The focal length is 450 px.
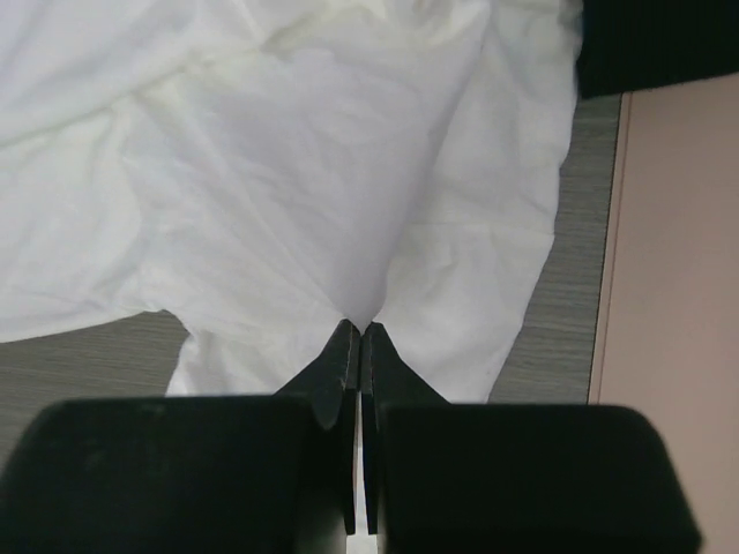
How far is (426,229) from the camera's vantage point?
0.683 feet

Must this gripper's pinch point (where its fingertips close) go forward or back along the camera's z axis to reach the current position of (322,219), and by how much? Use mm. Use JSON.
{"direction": "forward", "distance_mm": 56}

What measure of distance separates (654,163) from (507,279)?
0.076m

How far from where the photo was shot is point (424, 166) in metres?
0.195

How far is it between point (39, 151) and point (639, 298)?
305mm

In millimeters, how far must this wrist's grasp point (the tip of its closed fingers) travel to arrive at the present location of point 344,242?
65

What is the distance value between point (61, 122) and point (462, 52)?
20.2 centimetres

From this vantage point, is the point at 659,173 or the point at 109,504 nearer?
the point at 109,504

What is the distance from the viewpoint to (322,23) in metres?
0.188

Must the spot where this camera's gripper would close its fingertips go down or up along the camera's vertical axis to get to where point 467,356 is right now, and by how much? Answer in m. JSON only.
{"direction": "down", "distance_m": 0.020}

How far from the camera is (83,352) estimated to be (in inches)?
10.15

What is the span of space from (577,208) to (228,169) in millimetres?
157

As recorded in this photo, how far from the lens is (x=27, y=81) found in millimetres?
228

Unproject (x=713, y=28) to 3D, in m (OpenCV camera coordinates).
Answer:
(0.110, -0.080, 0.145)

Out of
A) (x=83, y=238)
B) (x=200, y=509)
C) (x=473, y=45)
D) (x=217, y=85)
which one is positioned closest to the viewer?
(x=200, y=509)

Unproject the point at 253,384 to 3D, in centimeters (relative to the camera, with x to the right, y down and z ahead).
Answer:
(-6.3, 5.8, 24.0)

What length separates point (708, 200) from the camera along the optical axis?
0.603 ft

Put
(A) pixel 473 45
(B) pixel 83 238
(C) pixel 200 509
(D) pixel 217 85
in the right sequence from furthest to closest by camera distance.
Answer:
(B) pixel 83 238 > (D) pixel 217 85 > (A) pixel 473 45 > (C) pixel 200 509

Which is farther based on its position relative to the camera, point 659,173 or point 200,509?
point 659,173

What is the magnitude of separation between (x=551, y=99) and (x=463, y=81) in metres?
0.038

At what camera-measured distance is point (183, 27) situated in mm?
202

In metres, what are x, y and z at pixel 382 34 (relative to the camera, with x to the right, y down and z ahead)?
(0.005, -0.100, 0.184)

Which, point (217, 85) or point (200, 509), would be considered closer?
point (200, 509)

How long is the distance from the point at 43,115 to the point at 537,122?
24.4 centimetres

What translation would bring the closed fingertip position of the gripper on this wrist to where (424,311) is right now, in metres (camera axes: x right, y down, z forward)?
(0.028, -0.001, 0.068)

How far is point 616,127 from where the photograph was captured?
0.186 meters

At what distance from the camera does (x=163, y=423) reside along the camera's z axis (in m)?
0.033
